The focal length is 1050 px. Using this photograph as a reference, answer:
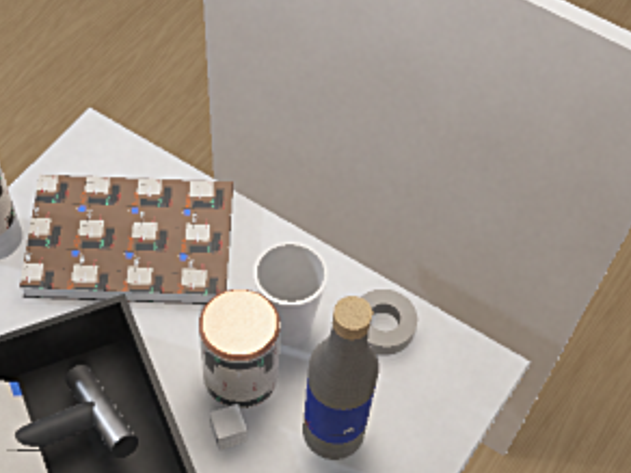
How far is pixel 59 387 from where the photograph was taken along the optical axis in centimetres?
100.9

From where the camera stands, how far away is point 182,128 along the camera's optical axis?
6.929 feet

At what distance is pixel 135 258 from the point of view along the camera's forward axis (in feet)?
3.530

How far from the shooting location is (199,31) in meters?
2.259

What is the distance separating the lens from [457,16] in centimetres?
111.9

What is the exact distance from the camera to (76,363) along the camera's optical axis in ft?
3.361

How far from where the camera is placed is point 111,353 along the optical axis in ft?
3.389

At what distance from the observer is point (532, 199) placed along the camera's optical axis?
125.2cm

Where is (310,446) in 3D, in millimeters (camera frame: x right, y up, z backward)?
(-5, -199, -984)

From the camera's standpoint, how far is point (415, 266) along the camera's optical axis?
1498 millimetres

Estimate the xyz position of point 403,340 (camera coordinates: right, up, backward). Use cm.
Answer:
(8.7, -10.3, -103.9)
